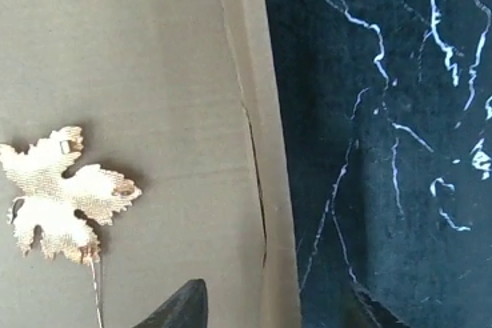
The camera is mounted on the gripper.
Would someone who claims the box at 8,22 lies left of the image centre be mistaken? no
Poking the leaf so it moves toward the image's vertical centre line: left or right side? left
